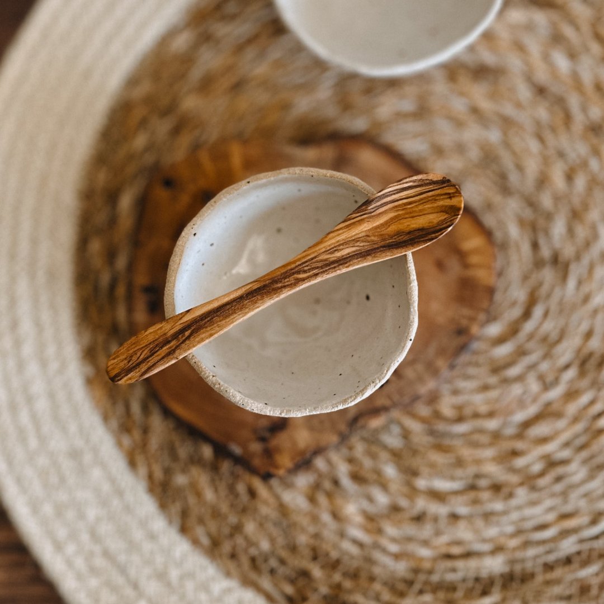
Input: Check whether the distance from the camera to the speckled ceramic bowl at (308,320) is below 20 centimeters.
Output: No
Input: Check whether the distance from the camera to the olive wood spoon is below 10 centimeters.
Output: No
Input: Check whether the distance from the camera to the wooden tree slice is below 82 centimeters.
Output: Yes
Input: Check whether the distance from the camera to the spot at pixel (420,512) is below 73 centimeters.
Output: Yes
